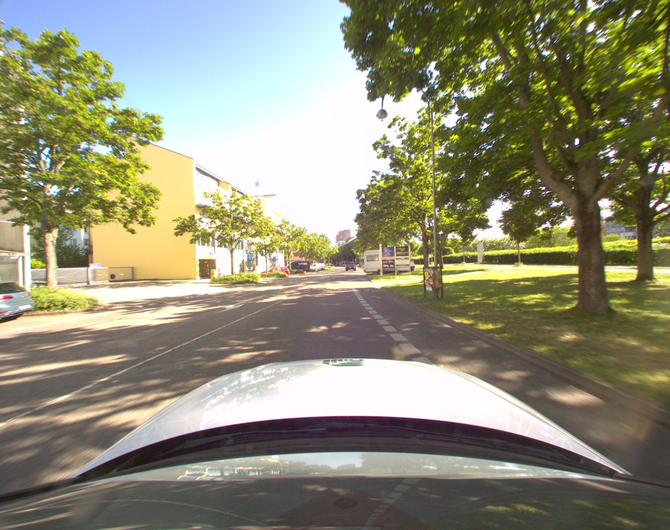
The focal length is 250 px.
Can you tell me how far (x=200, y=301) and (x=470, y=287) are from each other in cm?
1349

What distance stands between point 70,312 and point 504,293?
17769mm

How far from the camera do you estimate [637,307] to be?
22.4 feet

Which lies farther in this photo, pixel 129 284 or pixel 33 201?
pixel 129 284

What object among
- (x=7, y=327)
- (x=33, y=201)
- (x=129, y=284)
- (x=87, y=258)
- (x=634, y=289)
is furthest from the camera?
(x=87, y=258)

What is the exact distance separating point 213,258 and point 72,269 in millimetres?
16908

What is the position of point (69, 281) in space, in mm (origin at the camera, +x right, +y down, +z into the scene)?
(-34076, 2260, 31598)

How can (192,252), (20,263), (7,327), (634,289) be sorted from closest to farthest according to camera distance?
(7,327) → (634,289) → (20,263) → (192,252)

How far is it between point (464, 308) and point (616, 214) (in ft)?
54.4

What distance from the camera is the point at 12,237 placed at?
15223mm

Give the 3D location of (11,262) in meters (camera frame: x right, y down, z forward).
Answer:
(-19.75, -0.05, 15.10)

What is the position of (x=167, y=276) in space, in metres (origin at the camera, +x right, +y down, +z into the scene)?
(-21.05, 1.60, 30.56)

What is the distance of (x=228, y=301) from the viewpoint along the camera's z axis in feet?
39.9

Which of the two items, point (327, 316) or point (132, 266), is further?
point (132, 266)

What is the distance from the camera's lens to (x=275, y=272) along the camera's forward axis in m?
35.1

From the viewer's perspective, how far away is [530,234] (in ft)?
50.9

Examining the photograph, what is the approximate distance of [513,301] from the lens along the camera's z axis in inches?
328

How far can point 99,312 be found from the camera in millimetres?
10444

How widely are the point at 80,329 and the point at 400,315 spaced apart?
9.47 metres

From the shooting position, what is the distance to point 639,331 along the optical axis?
474cm

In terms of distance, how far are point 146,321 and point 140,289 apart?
47.0ft

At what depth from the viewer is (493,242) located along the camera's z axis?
60.3 metres

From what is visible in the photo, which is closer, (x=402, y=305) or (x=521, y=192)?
(x=402, y=305)
